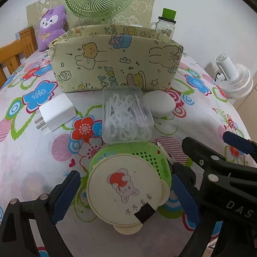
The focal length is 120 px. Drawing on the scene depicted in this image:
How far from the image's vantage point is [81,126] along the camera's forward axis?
6.31 inches

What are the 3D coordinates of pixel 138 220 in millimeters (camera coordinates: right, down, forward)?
(10, 83, 87)

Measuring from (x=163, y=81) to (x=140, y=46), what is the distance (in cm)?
7.8

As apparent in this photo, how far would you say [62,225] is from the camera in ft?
0.282

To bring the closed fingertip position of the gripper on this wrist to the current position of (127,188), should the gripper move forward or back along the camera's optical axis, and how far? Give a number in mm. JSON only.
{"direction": "back", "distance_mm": 21}

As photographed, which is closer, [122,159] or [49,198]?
[49,198]

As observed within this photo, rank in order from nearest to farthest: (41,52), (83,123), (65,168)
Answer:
(65,168)
(83,123)
(41,52)

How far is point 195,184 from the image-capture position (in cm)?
13.1

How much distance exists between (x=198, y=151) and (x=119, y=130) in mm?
83

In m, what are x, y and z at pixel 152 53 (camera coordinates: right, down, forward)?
(0.034, -0.108, 0.148)

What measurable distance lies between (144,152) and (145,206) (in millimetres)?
64

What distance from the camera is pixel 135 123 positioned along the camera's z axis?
0.459 feet

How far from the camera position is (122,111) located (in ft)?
0.491

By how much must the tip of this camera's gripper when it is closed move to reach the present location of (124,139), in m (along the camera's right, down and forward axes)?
(-0.001, -0.032, 0.009)

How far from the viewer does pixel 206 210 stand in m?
0.051

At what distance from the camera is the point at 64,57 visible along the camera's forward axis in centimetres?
13.3

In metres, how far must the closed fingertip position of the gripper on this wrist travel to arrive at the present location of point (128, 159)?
0.014

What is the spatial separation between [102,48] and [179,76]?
21.9 cm

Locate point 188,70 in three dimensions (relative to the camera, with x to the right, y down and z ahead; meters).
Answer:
(0.190, -0.189, 0.320)

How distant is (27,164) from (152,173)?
0.162 meters

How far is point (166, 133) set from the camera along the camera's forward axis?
0.170 meters

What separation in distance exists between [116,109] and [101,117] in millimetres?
30

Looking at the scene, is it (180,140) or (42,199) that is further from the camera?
(180,140)

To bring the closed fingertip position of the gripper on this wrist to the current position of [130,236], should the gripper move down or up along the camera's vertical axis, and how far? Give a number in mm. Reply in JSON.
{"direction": "down", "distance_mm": 68}

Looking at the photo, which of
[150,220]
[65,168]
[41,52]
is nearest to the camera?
[150,220]

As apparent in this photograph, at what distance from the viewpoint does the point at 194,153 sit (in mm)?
101
